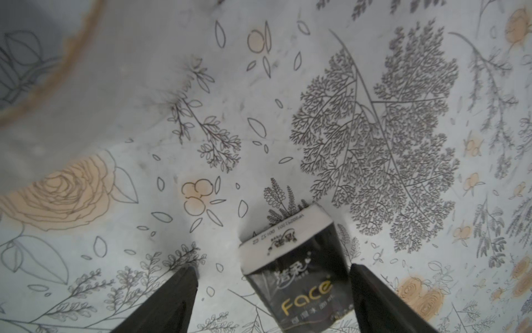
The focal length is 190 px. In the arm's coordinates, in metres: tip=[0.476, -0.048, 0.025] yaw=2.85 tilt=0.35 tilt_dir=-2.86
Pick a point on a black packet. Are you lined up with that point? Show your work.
Black packet: at (299, 274)
Spot straight below the gripper: (268, 273)
Error right in the image ~ 0.011 m
Error up in the image ~ 0.009 m
Image right, in the arm's axes = (cos(yaw), sin(yaw)) = (cos(2.85), sin(2.85)) = (-0.958, 0.287)
Image up, in the arm's axes = (-sin(yaw), cos(yaw)) = (-0.287, -0.958)
Move = error right * image right + error up * image up = 0.011 * (-0.958, 0.287) + 0.009 * (-0.287, -0.958) = (-0.013, -0.005) m
Goal = tip + move = (0.476, -0.048) + (-0.013, -0.005) = (0.463, -0.053) m
Length of the move = sqrt((-0.013)**2 + (-0.005)**2) = 0.014 m
Lined up (within 0.02 m)? 0.014 < 0.02, so yes
